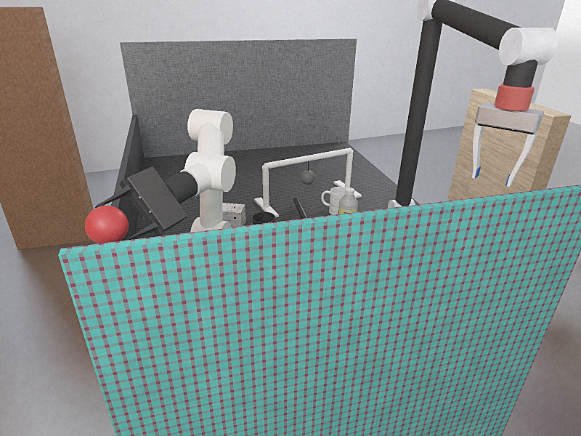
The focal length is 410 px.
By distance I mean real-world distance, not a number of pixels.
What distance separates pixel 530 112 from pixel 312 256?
19.84 inches

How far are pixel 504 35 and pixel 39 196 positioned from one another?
8.369 feet

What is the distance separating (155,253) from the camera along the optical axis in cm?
68.4

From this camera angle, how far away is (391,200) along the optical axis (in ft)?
4.460

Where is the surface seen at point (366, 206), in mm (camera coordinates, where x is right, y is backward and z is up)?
(295, -1601, 47)

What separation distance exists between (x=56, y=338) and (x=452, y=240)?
1.881 m

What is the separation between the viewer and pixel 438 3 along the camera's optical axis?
3.365 ft

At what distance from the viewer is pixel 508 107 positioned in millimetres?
798

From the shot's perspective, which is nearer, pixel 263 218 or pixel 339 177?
pixel 263 218

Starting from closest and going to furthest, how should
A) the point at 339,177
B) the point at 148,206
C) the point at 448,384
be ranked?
the point at 148,206 < the point at 448,384 < the point at 339,177

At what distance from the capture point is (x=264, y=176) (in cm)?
149.3

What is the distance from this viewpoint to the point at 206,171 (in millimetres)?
905

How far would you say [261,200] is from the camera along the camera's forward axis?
160.1 cm

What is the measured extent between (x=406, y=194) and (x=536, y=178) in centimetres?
148.9

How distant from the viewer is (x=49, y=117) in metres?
2.273

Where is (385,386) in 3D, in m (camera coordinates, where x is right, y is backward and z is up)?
(0.238, -1.034, -0.424)

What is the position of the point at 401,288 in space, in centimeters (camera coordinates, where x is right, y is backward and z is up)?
(23.7, -87.9, -15.1)

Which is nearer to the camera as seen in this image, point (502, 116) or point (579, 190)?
point (502, 116)

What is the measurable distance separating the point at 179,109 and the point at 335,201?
0.944m

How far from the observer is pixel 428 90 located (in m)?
1.161

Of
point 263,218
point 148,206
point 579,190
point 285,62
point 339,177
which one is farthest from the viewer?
point 285,62

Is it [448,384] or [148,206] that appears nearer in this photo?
[148,206]

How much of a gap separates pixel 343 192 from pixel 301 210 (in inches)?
8.18
